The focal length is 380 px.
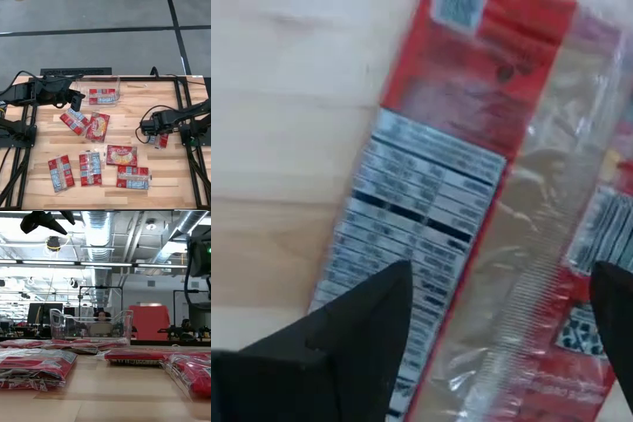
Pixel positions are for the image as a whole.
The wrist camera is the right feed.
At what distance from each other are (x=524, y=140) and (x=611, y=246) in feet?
0.140

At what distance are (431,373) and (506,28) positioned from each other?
103 mm

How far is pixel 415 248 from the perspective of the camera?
11.1cm

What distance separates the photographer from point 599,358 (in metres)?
0.116

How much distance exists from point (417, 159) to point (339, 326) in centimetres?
5.3

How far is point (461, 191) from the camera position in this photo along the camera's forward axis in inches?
4.23

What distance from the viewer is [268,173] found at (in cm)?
11.2

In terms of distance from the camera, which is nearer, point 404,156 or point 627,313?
point 627,313

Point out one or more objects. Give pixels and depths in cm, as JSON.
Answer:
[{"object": "popcorn bag", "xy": [525, 187], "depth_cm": 10.7}]

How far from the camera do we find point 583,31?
101 mm

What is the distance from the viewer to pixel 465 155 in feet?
0.347

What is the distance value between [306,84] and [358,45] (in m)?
0.018

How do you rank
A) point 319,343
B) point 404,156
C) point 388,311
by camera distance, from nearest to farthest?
point 319,343
point 388,311
point 404,156

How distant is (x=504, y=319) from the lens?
0.114m

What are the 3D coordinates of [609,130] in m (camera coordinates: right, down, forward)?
(0.054, -0.023, 0.105)

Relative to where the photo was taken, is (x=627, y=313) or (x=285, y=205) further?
(x=285, y=205)

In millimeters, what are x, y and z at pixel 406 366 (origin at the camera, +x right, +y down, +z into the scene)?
(-5, 47, 116)

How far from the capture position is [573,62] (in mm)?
102
